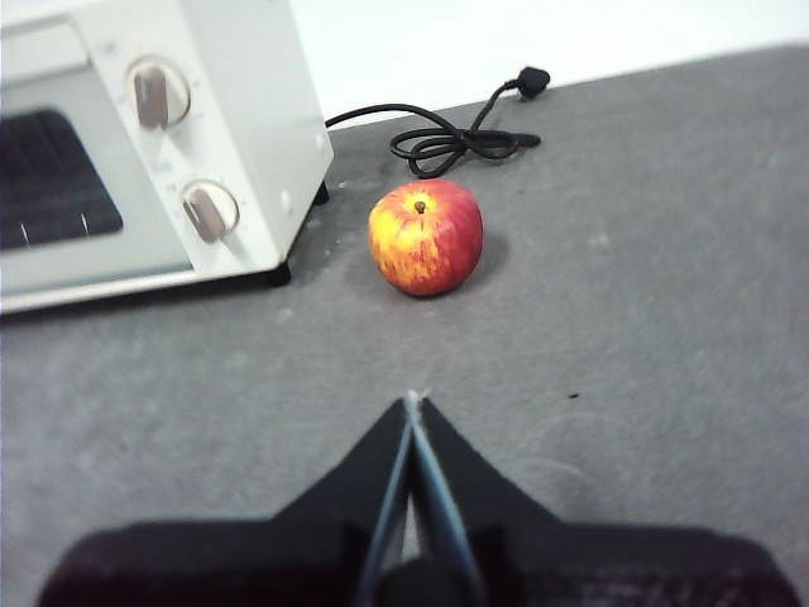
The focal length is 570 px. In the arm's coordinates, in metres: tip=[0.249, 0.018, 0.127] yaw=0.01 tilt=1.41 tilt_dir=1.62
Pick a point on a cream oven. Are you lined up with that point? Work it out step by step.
Cream oven: at (153, 139)
Going straight down, the gripper lands: below the picture
Error right in the picture ≈ -0.159 m
Error up in the picture ≈ 0.251 m
Picture right, in the arm's axes = (cos(yaw), sin(yaw)) = (cos(0.01), sin(0.01)) = (1.000, 0.010)
Picture up, in the arm's axes = (-sin(yaw), cos(yaw)) = (-0.010, 1.000)
Move = error right * picture right + error up * picture up = -0.159 * (1.000, 0.010) + 0.251 * (-0.010, 1.000) = (-0.162, 0.249) m
Goal = tip + move = (0.249, 0.018) + (-0.162, 0.249) = (0.087, 0.267) m
Length of the move = sqrt((-0.162)^2 + 0.249^2) = 0.297 m
Lined up (within 0.02 m)? 0.297 >= 0.02, so no
